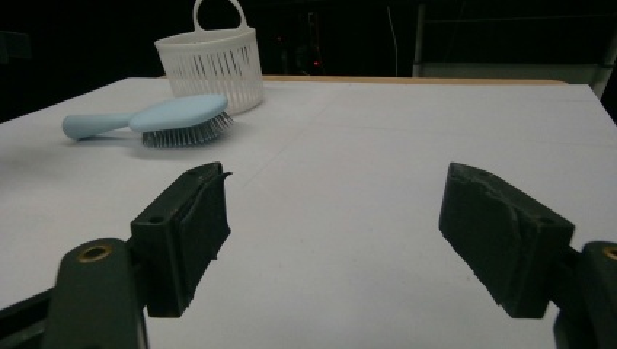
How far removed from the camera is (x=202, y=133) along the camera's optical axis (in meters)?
0.346

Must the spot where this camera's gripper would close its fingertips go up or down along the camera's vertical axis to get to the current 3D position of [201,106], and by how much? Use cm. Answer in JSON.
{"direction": "up", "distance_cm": 7.5}

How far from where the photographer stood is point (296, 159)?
296 millimetres

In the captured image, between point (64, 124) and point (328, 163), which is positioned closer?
point (328, 163)

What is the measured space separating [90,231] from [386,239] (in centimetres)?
21.7

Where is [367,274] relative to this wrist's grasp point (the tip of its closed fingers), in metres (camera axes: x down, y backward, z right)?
(0.050, -0.066, 0.025)

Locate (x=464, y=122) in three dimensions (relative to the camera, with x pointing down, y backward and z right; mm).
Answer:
(-52, -322, 160)

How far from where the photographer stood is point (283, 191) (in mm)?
254

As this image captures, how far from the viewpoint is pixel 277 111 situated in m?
0.408

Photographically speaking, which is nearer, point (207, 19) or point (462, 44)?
point (462, 44)

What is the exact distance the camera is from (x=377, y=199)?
0.761 feet

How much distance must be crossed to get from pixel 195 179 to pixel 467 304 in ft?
0.476

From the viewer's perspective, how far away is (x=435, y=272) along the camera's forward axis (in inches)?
6.84

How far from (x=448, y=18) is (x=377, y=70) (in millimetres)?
427

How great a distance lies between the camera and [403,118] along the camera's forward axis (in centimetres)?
34.7

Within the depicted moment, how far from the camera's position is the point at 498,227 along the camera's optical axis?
0.076m

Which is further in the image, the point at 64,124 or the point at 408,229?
the point at 64,124

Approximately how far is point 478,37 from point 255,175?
154.6 cm

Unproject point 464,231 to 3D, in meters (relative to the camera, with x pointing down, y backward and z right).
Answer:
(0.016, -0.090, 0.045)

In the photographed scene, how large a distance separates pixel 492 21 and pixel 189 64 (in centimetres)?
148.1

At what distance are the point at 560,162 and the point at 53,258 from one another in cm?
38.3

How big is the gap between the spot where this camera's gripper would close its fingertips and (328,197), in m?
0.130

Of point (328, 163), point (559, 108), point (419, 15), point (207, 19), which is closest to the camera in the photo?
point (328, 163)

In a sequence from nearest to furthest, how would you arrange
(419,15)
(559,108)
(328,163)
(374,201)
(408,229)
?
(408,229)
(374,201)
(328,163)
(559,108)
(419,15)

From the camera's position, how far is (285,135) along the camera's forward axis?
34.2 centimetres

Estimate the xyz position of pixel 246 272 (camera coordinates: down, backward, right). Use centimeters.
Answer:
(5.9, -18.8, -3.6)

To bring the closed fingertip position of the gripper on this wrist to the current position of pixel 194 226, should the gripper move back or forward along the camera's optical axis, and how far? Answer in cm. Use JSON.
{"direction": "back", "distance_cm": 3.7}
